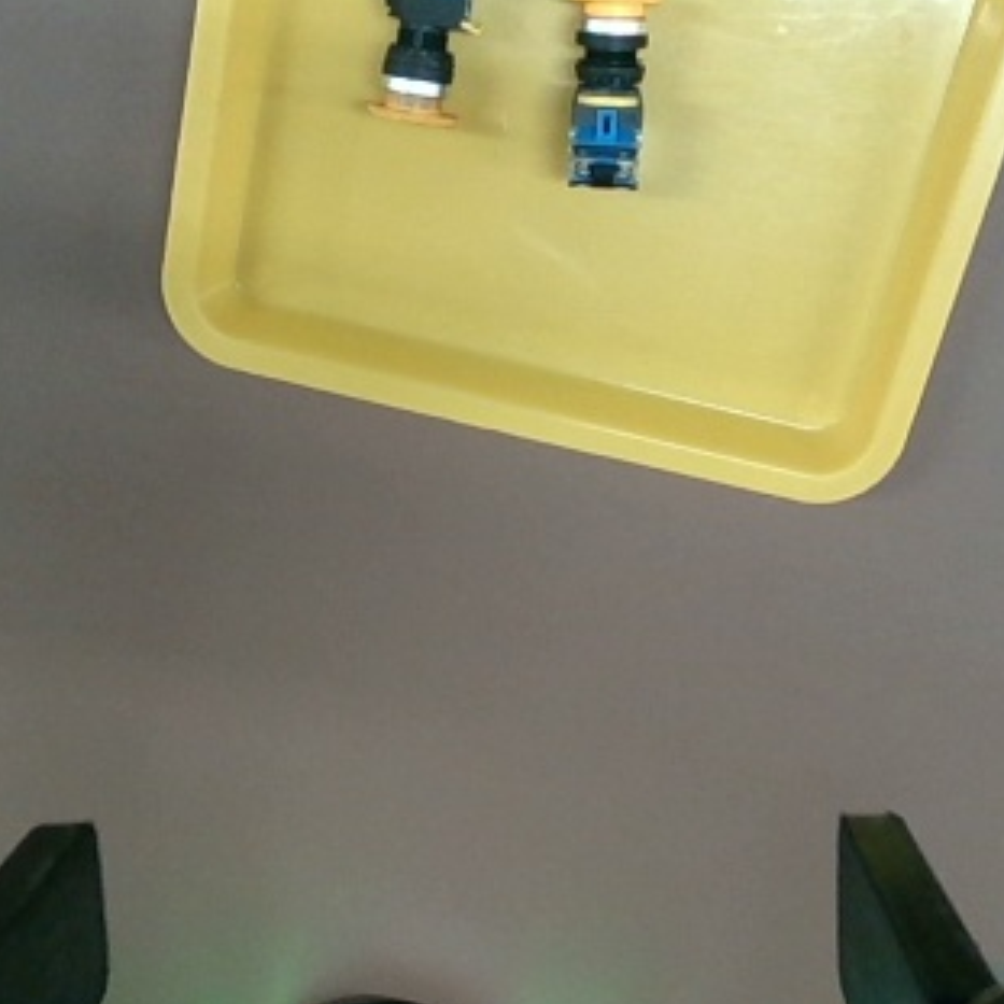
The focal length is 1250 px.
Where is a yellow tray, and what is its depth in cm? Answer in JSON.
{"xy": [734, 321], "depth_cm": 56.0}
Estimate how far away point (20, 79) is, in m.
0.546
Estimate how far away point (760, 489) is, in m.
0.558
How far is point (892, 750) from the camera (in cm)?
62.2
